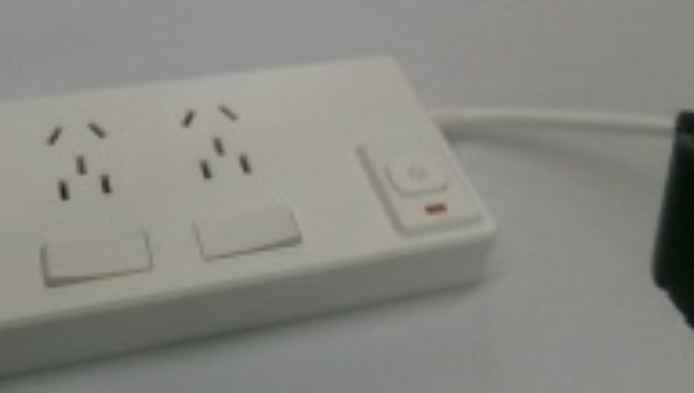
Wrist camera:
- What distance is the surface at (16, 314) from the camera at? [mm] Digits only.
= 199
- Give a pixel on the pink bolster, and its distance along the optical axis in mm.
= Not found.
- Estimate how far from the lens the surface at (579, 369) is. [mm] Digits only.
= 251
